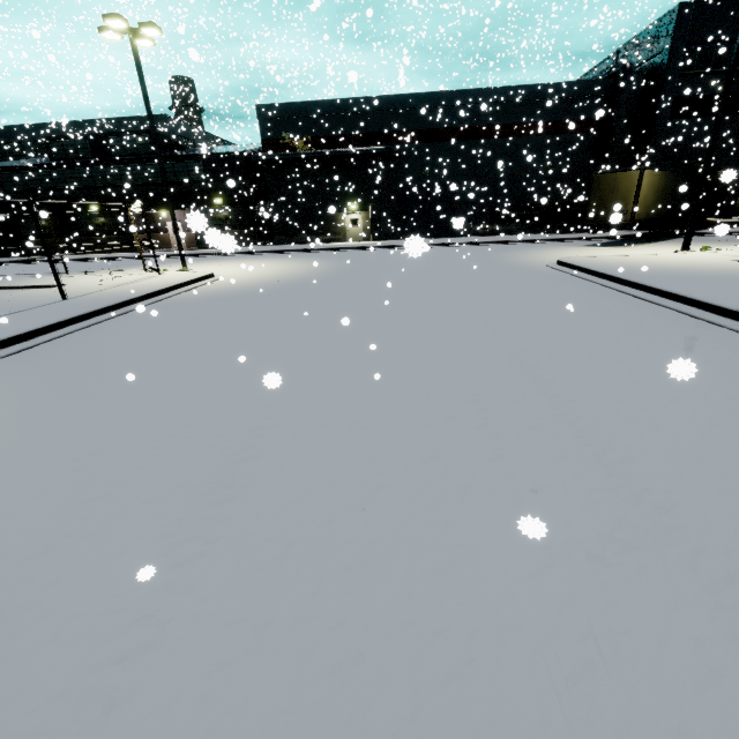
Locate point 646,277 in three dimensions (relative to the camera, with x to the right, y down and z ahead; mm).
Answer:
(8361, -2776, 11172)

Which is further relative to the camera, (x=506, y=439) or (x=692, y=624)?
(x=506, y=439)

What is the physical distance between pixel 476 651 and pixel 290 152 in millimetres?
35227

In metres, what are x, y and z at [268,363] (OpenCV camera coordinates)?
(-1.81, -0.11, 6.62)

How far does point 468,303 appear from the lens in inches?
405

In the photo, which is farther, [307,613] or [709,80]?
[709,80]

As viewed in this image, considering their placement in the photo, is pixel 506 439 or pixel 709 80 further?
pixel 709 80

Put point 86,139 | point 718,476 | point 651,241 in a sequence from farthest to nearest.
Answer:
point 86,139 > point 651,241 > point 718,476

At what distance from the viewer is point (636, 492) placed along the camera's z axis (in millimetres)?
3250

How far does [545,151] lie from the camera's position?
30406mm

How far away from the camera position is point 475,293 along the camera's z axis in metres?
11.4

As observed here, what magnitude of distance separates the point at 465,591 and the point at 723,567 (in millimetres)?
1799

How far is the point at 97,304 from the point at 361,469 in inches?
451

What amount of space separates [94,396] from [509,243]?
2748cm

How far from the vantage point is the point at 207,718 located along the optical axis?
1.90 m

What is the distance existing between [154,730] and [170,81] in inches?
4071

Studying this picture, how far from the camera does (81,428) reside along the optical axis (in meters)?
4.74

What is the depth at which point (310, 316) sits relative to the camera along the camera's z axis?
31.6 ft

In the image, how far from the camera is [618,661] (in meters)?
2.06

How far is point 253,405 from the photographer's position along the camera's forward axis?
5.11 m

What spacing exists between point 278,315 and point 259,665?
858cm

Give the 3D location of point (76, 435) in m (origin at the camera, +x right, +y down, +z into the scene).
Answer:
(-3.63, 0.82, 4.58)

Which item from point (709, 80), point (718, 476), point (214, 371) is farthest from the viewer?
point (709, 80)
